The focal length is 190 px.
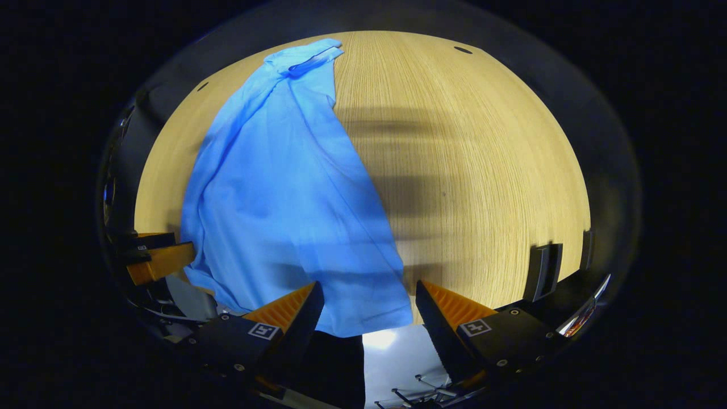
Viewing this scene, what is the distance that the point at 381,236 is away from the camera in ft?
0.502

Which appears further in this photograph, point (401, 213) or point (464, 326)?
point (401, 213)

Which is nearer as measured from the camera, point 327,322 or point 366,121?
point 327,322

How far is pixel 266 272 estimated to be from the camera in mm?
150

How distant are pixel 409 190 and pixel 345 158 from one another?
70 millimetres

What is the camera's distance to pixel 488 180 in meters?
0.157

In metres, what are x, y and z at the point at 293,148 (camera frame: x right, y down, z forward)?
(-0.073, -0.071, 0.168)

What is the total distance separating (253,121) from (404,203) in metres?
0.219

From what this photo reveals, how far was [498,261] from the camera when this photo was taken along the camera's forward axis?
5.56 inches

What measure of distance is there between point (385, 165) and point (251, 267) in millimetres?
178

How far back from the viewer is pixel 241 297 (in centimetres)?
14.5

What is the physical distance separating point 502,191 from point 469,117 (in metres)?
0.112

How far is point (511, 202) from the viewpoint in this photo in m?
0.150

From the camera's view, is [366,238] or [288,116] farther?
[288,116]

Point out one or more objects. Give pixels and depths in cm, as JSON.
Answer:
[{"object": "shirt", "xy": [284, 204], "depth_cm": 15.9}]

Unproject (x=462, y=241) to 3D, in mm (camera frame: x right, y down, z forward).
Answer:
(90, 34, 149)

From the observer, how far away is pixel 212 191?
0.164 metres

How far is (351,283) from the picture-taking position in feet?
0.479
